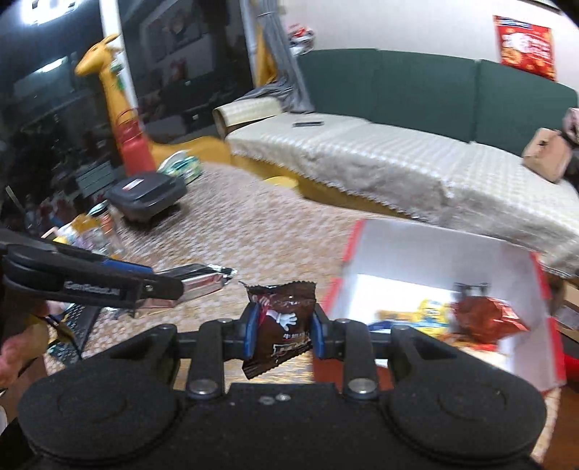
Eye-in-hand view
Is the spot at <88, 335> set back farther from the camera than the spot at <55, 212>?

no

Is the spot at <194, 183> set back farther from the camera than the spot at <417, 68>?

no

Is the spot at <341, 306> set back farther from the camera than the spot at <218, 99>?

no

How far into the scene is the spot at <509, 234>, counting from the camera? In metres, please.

~0.69 m

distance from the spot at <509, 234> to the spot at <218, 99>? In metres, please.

~2.15 m

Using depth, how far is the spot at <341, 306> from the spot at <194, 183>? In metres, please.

~0.69 m

